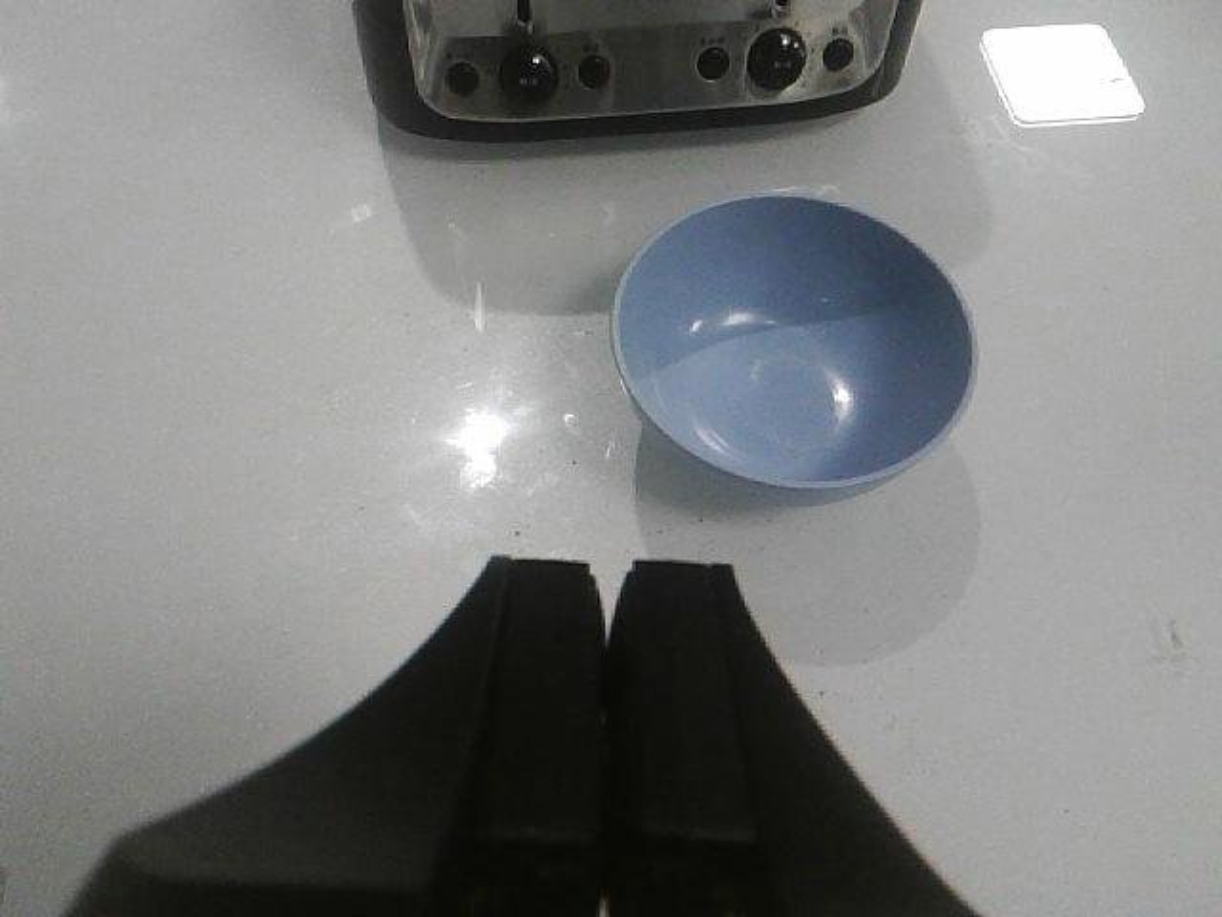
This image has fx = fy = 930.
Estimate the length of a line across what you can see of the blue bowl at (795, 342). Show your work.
Physical size ≈ 13.2 cm
Opposite edges: (619, 284), (967, 400)
Size in the image = √((967 − 619)² + (400 − 284)²) = 367 px
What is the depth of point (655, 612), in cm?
10.3
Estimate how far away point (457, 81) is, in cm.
43.1
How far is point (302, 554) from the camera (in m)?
0.36
